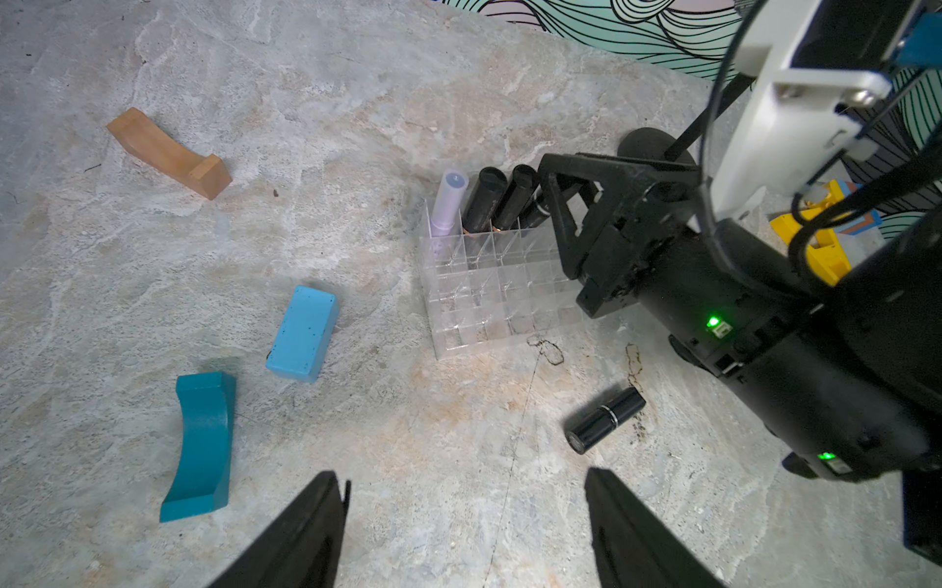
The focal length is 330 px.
Query: in the photo, which way should the gripper shift sideways to get in line with the pale lavender tube?
Result: left
Query: Would a leftward move of the gripper carry it toward the teal curved block at (200, 447)?
Result: yes
Query: Someone wants to drag the tan wooden block at (168, 153) to the pale lavender tube. Do they drag it right or left in the picture?
Result: right
Query: Should the gripper move up or down in the image if it needs to get away from the pale lavender tube?
Result: down
Query: In the camera image, which side of the light blue block at (303, 333) is the hand on: right or left?
Result: right
